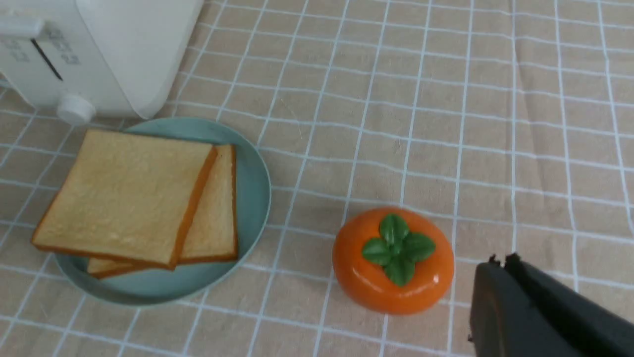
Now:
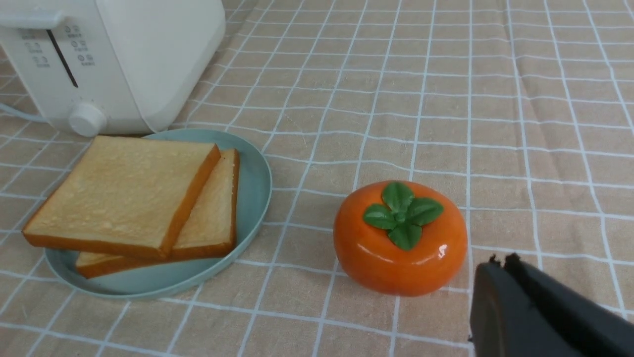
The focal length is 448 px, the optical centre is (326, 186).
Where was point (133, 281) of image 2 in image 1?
[143, 285]
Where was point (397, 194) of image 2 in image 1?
[393, 226]
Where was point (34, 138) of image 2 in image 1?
[18, 110]
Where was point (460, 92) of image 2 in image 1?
[457, 79]
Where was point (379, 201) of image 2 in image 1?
[377, 234]
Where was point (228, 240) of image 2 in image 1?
[231, 249]
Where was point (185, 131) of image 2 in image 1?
[178, 120]
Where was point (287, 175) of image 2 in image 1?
[284, 172]
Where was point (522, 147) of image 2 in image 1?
[511, 151]
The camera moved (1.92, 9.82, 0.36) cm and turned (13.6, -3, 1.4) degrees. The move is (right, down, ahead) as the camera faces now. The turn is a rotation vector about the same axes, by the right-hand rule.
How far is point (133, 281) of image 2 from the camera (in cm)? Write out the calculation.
Same point in image 1: (143, 285)
Lens distortion: small
Without the rotation = (143, 285) rotated by (-13.6, 3, -1.4) degrees = (159, 406)
Disparity in y = 406 - 281 = 125 px
Pixels from centre = 406 - 186 = 220 px
Depth = (focal length * move down - pixels from centre * move ahead) / disparity = (448 * 9.82 - 220 * 0.36) / 125 = (4399.36 - 79.2) / 125 = 4320.16 / 125 = 34.6 cm
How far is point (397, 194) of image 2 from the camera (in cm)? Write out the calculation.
Same point in image 1: (393, 226)
Lens distortion: small
Without the rotation = (393, 226) rotated by (-13.6, 3, -1.4) degrees = (424, 337)
Disparity in y = 337 - 194 = 143 px
Pixels from centre = 337 - 186 = 151 px
Depth = (focal length * move down - pixels from centre * move ahead) / disparity = (448 * 9.82 - 151 * 0.36) / 143 = (4399.36 - 54.36) / 143 = 4345 / 143 = 30.4 cm
